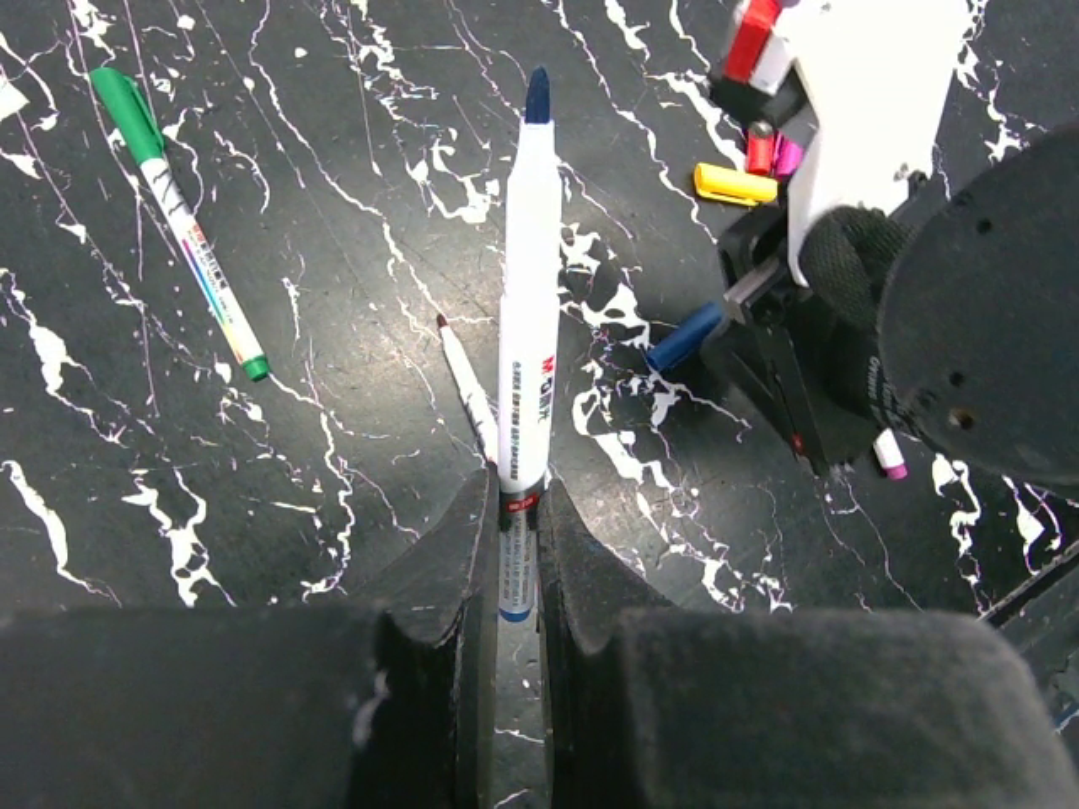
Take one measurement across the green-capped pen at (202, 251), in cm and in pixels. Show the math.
Actual size ≈ 14.2 cm
Opposite edges: (106, 67), (267, 375)
Size in pixels = √((267 − 106)² + (375 − 67)²) = 348 px
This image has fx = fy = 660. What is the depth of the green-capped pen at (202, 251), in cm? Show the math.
Distance = focal length × actual size / size in pixels = 660 × 14.2 / 348 = 26.9 cm
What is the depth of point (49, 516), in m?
0.269
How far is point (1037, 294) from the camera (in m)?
0.103
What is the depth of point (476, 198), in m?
0.305
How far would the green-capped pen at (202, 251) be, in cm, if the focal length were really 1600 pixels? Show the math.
Distance = focal length × actual size / size in pixels = 1600 × 14.2 / 348 = 65.3 cm
